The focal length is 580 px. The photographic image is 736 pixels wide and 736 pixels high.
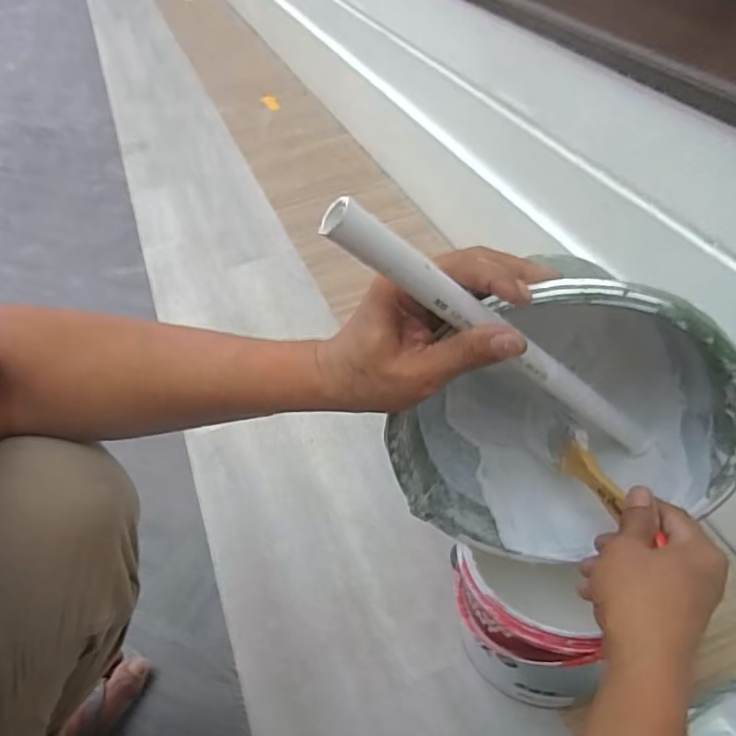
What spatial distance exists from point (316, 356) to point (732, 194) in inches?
17.72

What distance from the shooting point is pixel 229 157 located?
1.61 metres

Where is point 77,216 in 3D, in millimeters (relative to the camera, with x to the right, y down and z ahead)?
(-709, -351, 1488)

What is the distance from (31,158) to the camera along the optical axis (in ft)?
5.95

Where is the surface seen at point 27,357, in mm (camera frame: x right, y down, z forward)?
(-208, -3, 359)

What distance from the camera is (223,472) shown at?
830 mm

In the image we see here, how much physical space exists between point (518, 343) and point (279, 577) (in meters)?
0.50

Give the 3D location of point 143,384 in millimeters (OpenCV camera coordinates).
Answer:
(-144, 14, 375)

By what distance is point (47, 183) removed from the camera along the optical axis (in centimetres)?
163.6

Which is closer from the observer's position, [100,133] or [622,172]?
[622,172]

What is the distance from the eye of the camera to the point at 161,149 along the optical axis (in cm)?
178.6

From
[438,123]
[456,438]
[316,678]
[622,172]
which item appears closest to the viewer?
[456,438]

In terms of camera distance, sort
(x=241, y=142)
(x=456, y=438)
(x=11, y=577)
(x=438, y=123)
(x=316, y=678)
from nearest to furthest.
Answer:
(x=11, y=577)
(x=456, y=438)
(x=316, y=678)
(x=438, y=123)
(x=241, y=142)

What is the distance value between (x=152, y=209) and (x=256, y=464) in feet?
3.00

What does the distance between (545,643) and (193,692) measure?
40.1 centimetres

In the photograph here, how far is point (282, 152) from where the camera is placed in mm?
1711

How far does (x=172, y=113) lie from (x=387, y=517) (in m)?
1.69

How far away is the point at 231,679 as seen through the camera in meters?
0.60

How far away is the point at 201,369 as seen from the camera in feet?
1.22

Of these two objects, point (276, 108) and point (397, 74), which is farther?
point (276, 108)

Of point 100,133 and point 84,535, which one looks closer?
point 84,535

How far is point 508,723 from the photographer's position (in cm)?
54.0

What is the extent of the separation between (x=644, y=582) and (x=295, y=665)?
0.43 m
